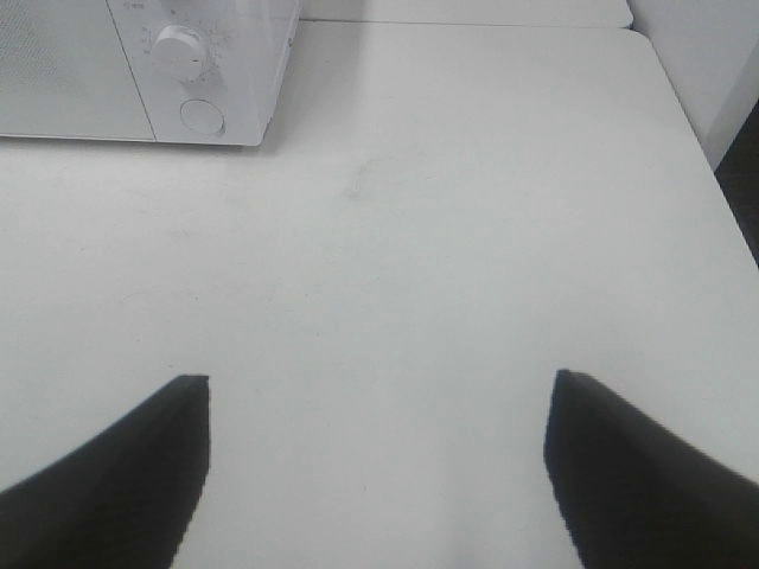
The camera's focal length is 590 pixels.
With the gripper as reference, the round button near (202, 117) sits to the left.
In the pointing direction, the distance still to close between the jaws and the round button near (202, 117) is 0.40 m.
